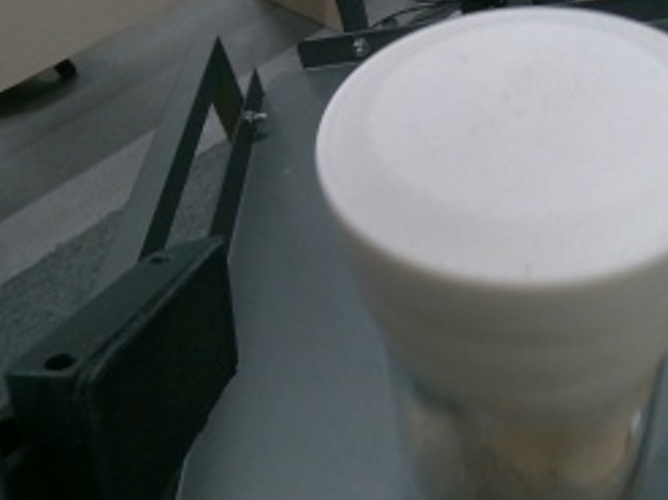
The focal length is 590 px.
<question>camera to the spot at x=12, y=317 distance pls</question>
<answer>4.6 ft.</answer>
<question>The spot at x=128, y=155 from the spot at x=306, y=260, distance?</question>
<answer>Close to 5.2 ft.</answer>
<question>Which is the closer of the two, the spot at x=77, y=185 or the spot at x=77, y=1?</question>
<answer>The spot at x=77, y=1, it seems.</answer>
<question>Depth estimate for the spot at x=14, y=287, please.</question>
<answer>Looks like 4.8 ft.</answer>
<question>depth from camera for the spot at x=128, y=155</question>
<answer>Maybe 5.6 ft.</answer>
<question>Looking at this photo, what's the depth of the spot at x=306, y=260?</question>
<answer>0.9 ft, roughly.</answer>
